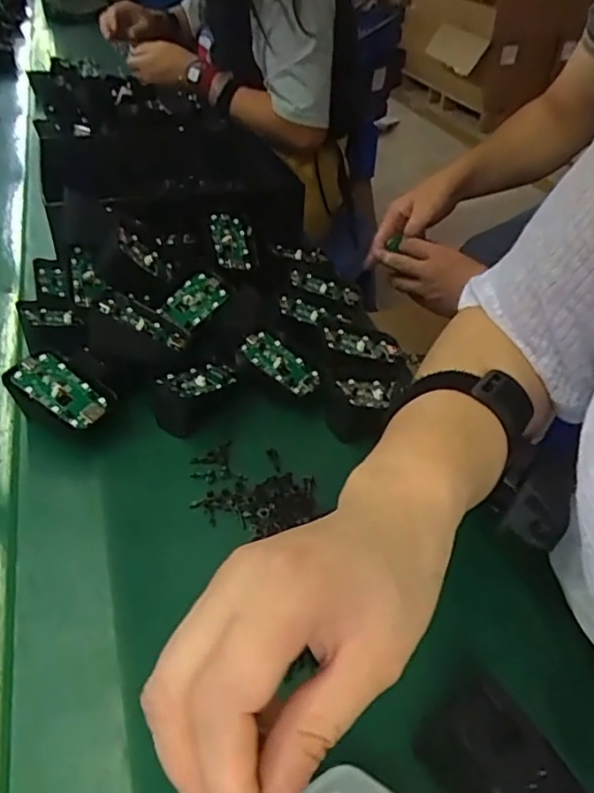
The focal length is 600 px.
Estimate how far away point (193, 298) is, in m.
0.48
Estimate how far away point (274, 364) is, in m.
0.45
